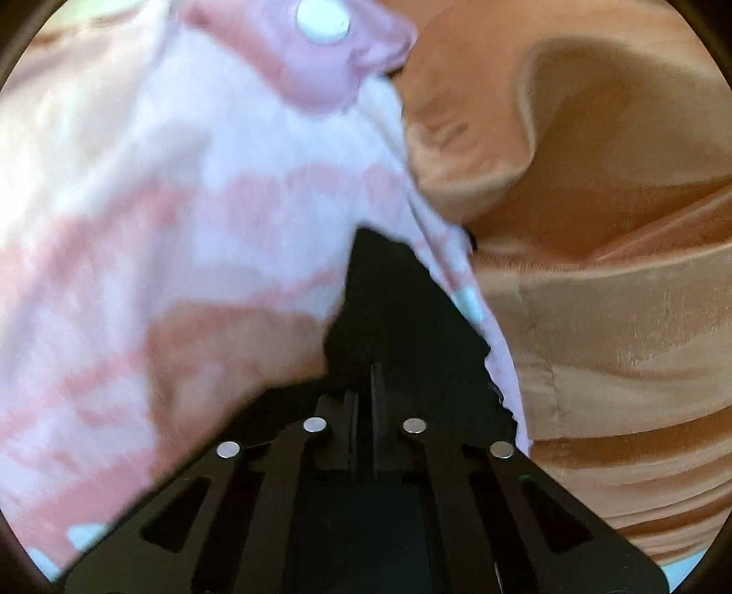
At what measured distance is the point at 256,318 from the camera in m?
0.159

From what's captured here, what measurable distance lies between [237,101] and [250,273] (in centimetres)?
15.5

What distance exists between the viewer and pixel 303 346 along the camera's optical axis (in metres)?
0.177

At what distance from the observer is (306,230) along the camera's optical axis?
0.197 metres

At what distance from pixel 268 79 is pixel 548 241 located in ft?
1.038

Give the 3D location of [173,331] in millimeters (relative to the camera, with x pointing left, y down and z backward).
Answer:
(101, 18, -123)

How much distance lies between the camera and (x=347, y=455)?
71mm

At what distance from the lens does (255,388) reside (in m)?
0.149

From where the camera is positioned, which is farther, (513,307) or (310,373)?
(513,307)

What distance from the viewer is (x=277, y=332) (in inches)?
6.57

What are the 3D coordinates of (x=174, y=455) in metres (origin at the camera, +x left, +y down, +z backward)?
(0.099, 0.082, -0.104)

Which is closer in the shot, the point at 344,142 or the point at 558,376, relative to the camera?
the point at 344,142

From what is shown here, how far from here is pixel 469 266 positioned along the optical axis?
0.296 meters

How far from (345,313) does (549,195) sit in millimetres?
225

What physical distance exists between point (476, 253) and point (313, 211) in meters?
0.208

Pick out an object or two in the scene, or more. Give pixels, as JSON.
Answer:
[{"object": "small pink-and-white tie-dye garment", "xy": [182, 238]}, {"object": "white snap", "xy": [322, 20]}, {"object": "orange-tan fabric", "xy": [594, 228]}]

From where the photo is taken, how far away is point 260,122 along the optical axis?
188mm

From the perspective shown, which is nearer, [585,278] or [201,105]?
[201,105]
